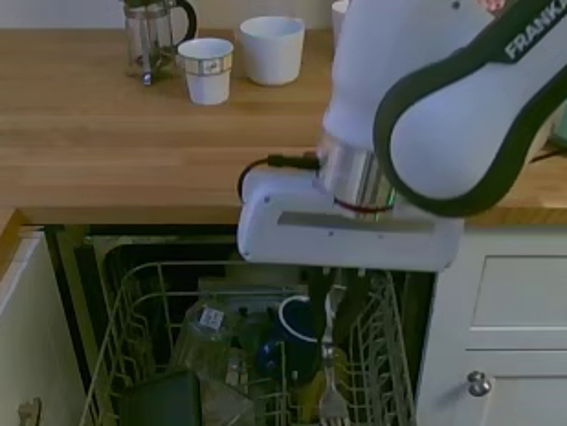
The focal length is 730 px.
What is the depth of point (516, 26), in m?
0.41
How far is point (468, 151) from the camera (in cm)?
43.9
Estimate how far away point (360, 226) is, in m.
0.64
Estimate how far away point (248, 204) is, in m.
0.62
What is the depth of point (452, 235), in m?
0.64
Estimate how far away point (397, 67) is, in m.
0.53
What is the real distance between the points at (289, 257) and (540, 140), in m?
0.24
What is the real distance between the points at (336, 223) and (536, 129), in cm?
23.2
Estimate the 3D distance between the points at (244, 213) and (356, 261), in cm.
11.1
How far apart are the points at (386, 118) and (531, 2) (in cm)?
10.9
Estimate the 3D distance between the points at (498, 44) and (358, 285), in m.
0.30
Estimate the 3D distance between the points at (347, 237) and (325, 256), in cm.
2.6
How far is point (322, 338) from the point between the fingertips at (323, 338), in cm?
1.5
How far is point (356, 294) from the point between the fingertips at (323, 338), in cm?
6.8
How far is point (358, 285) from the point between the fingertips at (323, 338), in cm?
7.8
